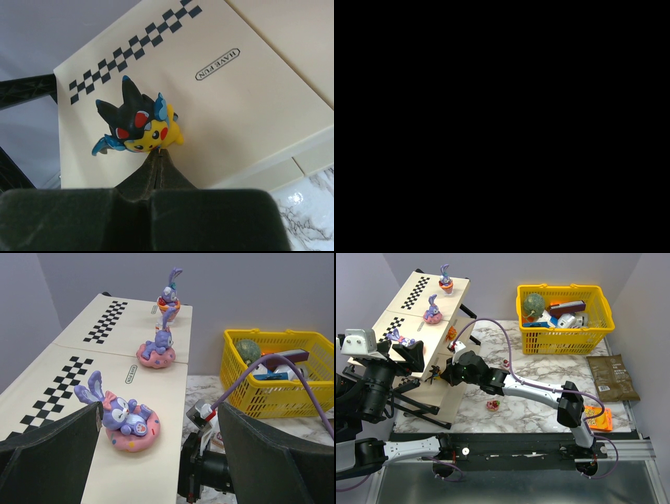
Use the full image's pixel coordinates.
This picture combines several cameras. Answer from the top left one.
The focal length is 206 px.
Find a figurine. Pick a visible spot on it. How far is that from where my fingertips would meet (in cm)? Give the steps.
Where the fingertips would meet: at (160, 154), depth ≈ 14.9 cm
Figurine: at (138, 125), depth ≈ 12.6 cm
Ahead = object depth - fingertip depth = 12.6 - 14.9 = -2.3 cm
Right of the fingertips ≈ -1.2 cm
Down from the fingertips ≈ -2.0 cm
Total distance = √(ahead² + right² + down²) = √((-2.3)² + (-1.2)² + (-2.0)²) = 3.3 cm
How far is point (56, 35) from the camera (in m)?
0.333
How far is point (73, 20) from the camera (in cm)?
32.8
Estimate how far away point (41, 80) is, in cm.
26.4
